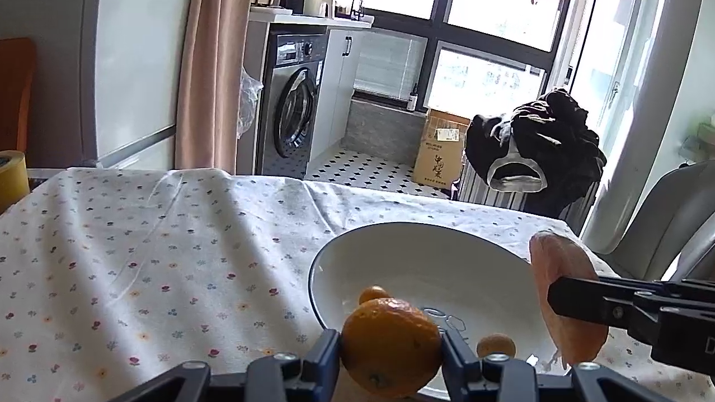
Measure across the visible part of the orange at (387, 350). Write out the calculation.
Physical span ≈ 3.4 cm
Edge pixels: (365, 390), (413, 307)
Apparent span = sqrt((413 - 365)^2 + (390 - 307)^2) = 96 px
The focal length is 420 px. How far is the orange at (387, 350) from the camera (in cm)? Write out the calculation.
Distance from the camera = focal length * physical span / apparent span = 420 * 3.4 / 96 = 14.9 cm
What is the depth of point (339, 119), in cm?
261.2
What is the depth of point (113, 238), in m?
0.322
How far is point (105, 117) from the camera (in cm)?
76.1
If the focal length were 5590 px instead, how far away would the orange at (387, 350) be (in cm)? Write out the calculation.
Distance from the camera = focal length * physical span / apparent span = 5590 * 3.4 / 96 = 198.0 cm
